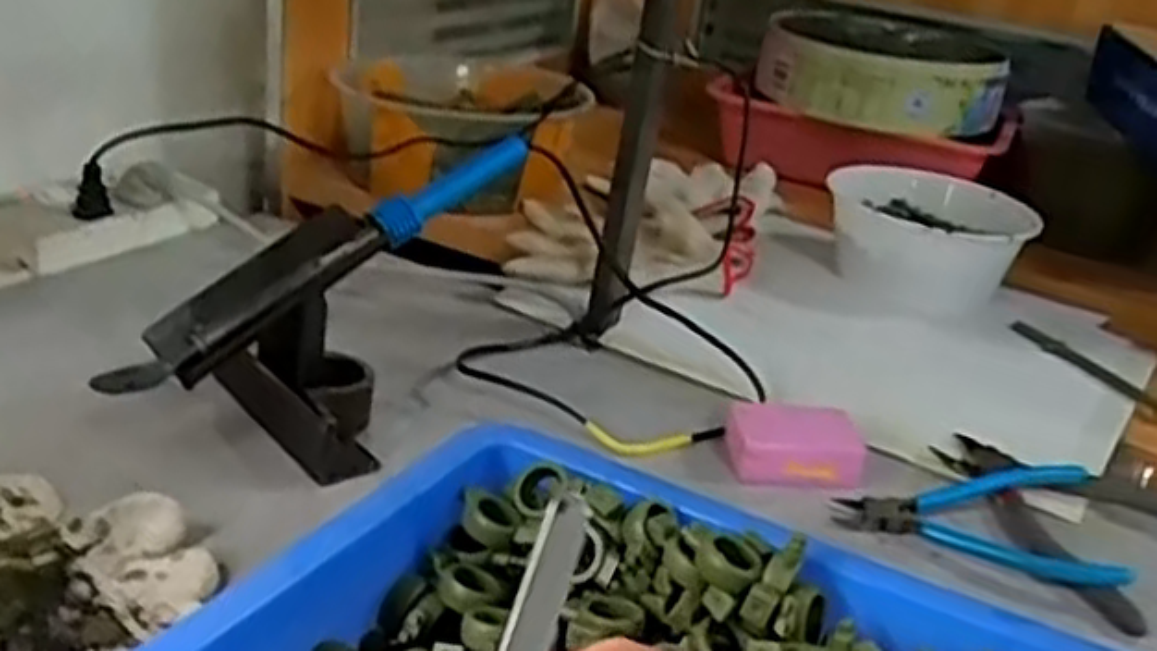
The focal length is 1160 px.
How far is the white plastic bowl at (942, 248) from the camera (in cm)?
97.3
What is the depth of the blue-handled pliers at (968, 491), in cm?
65.9
